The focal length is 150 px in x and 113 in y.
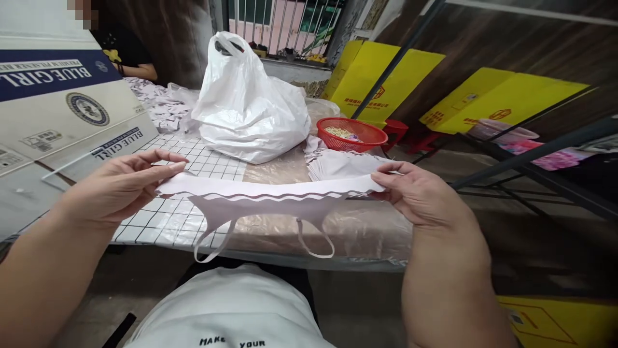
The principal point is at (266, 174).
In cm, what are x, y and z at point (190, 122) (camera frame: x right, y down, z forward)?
(-31.6, -28.7, 63.5)

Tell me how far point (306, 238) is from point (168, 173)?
354 millimetres

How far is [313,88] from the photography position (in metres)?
1.804

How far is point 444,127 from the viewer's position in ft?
5.599

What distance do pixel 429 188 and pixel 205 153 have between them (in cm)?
59.4

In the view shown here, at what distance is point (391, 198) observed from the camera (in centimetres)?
23.7

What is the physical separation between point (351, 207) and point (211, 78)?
2.042 feet

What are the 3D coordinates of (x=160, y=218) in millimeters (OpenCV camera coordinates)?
(-250, 136, 362)

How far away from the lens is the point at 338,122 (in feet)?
2.643

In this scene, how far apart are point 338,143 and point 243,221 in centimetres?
60.7

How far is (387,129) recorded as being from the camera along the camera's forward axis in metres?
2.008

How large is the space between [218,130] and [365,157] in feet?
1.628

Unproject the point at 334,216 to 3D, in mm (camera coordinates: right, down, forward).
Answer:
(185, 154, 421)

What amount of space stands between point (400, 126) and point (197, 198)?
2.563m

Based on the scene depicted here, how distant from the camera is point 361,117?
1.749 metres

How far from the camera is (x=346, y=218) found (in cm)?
42.4

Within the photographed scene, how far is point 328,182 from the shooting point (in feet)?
0.716

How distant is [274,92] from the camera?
481mm
